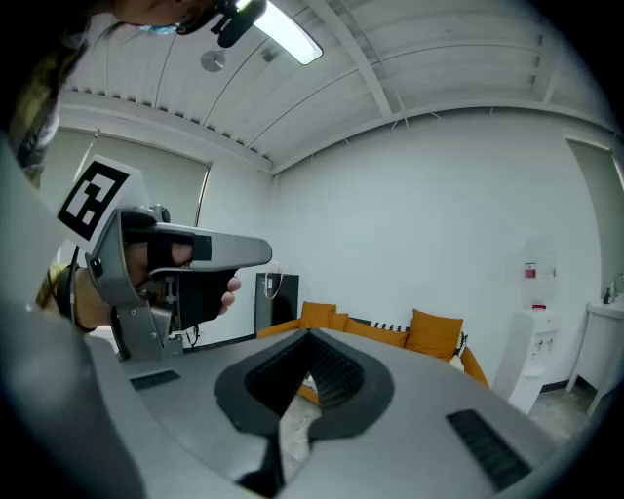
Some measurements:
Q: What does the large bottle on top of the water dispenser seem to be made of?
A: Clear plastic
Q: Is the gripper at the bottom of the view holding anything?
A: No, its black jaws don't appear to be holding anything.
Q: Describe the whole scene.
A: This is a wide, round-edged view of a white-walled room with a bright ceiling light, seen from a gripper. Behind the gripper there is an orange sofa with cushions, a white water dispenser and part of a counter on the right. On the left, a person is holding another grey handheld device with a black and white square marker attached.
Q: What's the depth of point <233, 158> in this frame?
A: Around 1.76 m.
